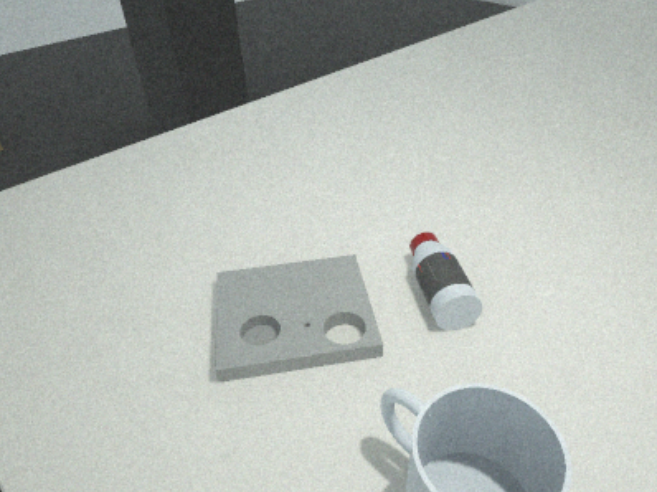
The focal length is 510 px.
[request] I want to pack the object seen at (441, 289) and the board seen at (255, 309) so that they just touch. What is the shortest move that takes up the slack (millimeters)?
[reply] 50
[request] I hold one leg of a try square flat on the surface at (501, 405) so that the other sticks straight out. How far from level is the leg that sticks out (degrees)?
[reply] 0
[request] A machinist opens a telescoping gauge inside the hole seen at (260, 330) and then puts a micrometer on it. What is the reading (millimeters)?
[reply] 36
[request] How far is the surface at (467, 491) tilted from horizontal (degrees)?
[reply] 0
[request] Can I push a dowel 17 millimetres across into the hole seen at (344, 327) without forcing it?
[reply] yep
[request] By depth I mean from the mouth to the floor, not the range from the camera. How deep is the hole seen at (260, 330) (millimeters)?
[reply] 13
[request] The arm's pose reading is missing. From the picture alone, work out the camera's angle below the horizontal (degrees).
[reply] 38
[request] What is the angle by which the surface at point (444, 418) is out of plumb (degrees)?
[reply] 0
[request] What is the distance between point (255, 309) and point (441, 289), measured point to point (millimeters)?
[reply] 170
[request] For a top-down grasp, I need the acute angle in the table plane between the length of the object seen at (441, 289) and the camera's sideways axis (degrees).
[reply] 80
